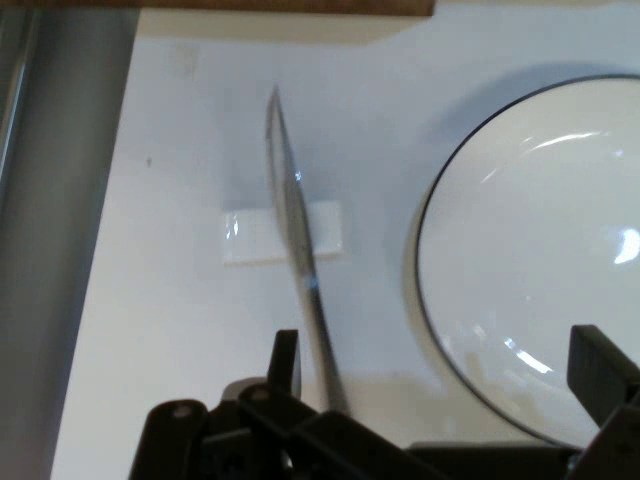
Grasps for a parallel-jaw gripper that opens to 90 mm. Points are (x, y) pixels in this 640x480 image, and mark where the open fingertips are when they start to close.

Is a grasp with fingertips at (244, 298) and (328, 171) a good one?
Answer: Yes

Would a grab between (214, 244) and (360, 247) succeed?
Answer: Yes

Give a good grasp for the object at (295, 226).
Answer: [[286, 183], [286, 282]]

